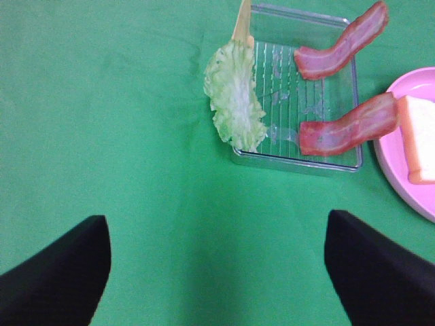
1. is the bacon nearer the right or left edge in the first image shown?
Right
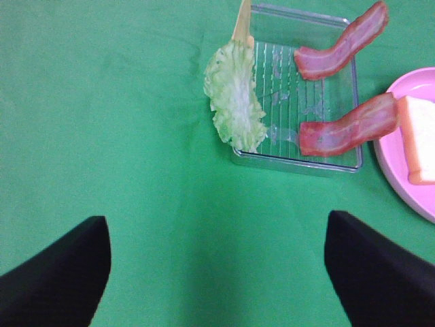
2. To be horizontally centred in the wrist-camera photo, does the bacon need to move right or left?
Left
